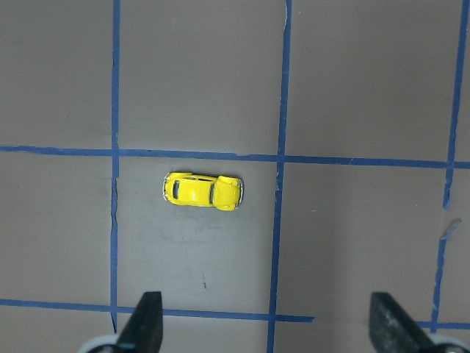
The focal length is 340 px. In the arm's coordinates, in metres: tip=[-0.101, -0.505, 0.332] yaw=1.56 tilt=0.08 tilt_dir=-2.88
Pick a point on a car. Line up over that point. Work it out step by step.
Car: at (185, 189)
Where the gripper would land: (252, 207)
Offset right in the image ≈ -0.090 m
Offset up in the image ≈ 0.032 m
Image right, in the arm's axes = (cos(yaw), sin(yaw)) = (cos(1.56), sin(1.56)) = (0.011, 1.000)
Image up, in the arm's axes = (-sin(yaw), cos(yaw)) = (-1.000, 0.011)
Move = offset right × image right + offset up × image up = -0.090 × (0.011, 1.000) + 0.032 × (-1.000, 0.011) = (-0.033, -0.090) m
Goal = tip + move = (-0.101, -0.505) + (-0.033, -0.090) = (-0.134, -0.595) m
Distance to move = √((-0.033)² + (-0.090)²) = 0.096 m
Lined up before moving (within 0.02 m)? 0.096 ≥ 0.02, so no
